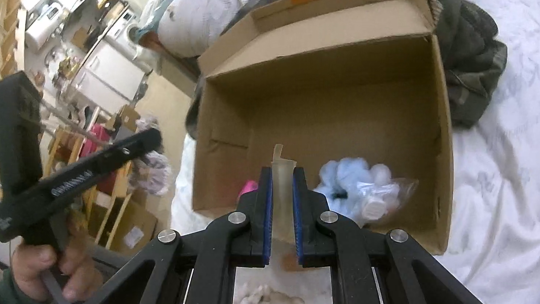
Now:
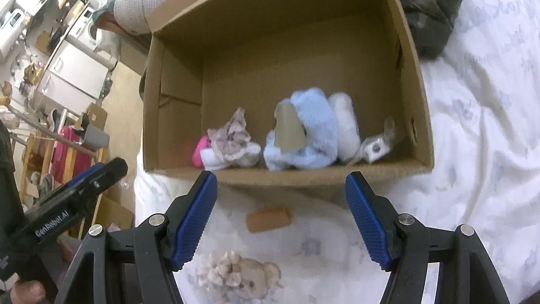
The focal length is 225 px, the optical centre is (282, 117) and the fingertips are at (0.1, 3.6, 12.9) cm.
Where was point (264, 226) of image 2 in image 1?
[297, 267]
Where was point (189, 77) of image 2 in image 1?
[238, 121]
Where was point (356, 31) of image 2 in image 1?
[401, 99]
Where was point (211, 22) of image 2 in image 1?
[265, 77]
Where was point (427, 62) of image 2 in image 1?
[462, 132]
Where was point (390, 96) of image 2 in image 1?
[423, 166]
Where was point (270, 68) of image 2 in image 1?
[318, 124]
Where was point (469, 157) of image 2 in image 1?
[483, 225]
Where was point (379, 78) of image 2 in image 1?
[417, 149]
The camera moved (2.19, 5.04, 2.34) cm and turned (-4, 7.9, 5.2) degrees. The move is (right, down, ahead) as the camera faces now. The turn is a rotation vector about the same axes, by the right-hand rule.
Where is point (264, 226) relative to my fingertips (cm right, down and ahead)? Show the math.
In image 1: (297, 267)
Lens distortion: too large to triangulate
Depth by eye ≈ 22.9 cm
Right of the camera ≈ -2.0 cm
Down from the camera ≈ 12.1 cm
Offset = (right, down, depth) - fingertips = (-2.0, 12.1, 22.9) - (0.1, 3.6, 12.9) = (-2.1, 8.5, 10.0) cm
Between the fingers? no
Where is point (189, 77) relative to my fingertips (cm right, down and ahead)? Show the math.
In image 1: (238, 121)
Lens distortion: too large to triangulate
Depth by eye ≈ 31.0 cm
Right of the camera ≈ -13.7 cm
Down from the camera ≈ -6.0 cm
Offset = (right, down, depth) - fingertips = (-13.7, -6.0, 31.0) - (0.1, 3.6, 12.9) = (-13.8, -9.6, 18.1) cm
Between the fingers? no
